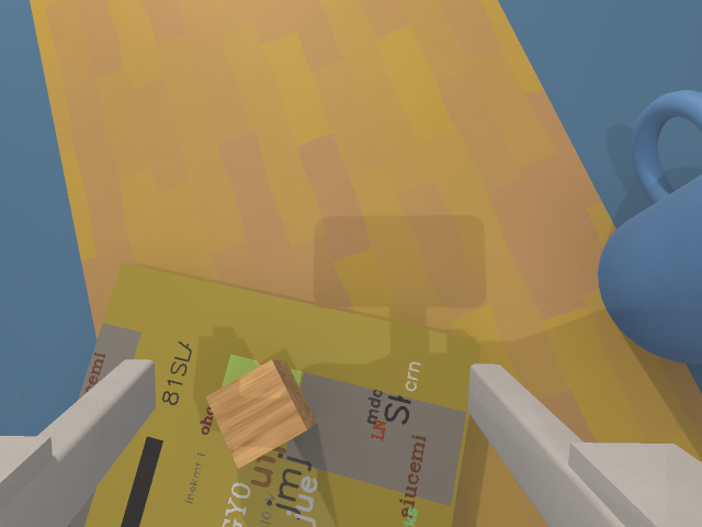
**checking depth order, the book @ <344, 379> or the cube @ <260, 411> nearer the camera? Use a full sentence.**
Out of the book @ <344, 379> and the cube @ <260, 411>, closest to the camera is the cube.

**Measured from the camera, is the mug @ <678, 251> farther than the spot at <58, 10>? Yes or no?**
No.

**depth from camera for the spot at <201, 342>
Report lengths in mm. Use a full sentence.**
Along the camera's viewing axis, the spot at <201, 342> is 226 mm out.

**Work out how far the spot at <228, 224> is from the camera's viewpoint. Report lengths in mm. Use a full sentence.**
The depth of the spot at <228, 224> is 256 mm.

